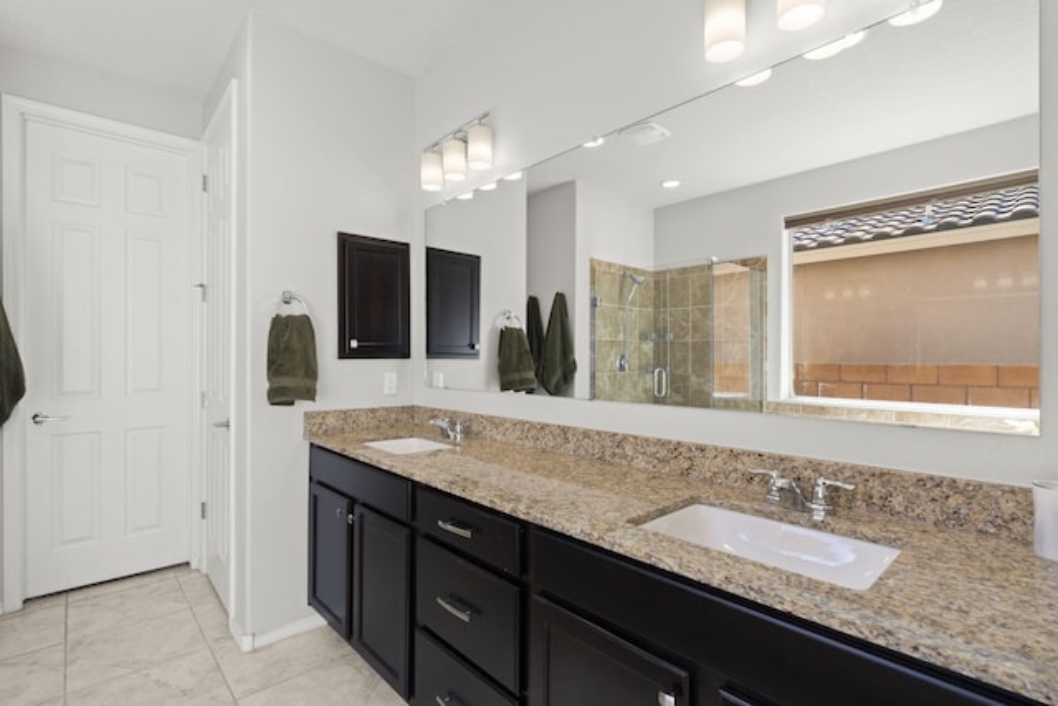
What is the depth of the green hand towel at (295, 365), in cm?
226.0
